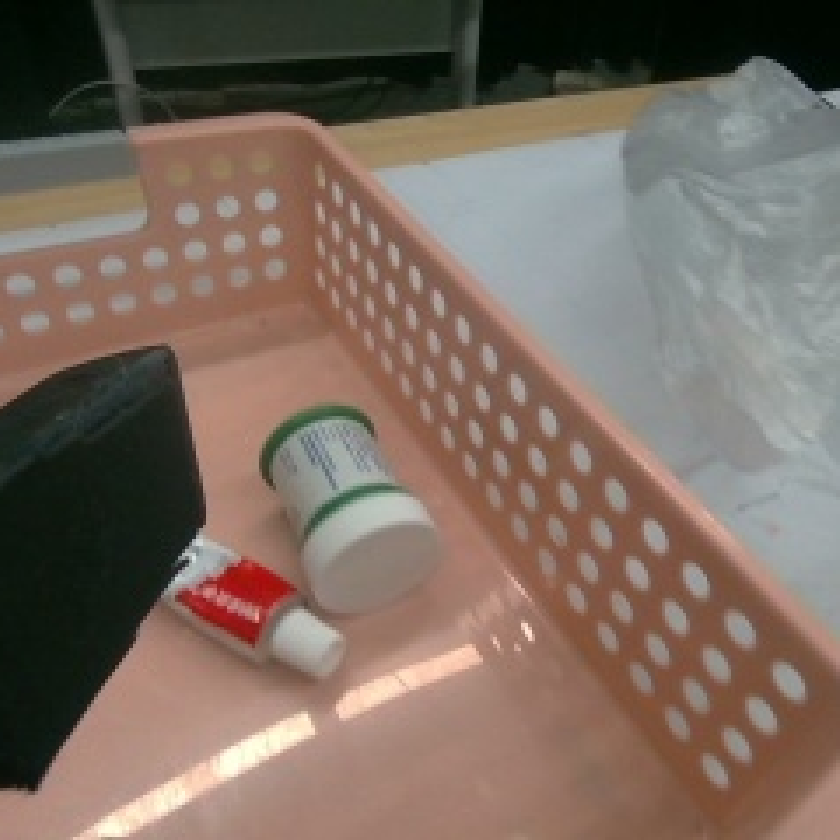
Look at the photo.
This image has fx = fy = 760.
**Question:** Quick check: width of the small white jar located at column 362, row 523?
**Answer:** roughly 3.3 centimetres

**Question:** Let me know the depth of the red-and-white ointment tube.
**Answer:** roughly 21.4 centimetres

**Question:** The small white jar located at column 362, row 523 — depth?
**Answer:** roughly 21.1 centimetres

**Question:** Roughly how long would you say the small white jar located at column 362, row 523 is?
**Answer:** roughly 6.4 centimetres

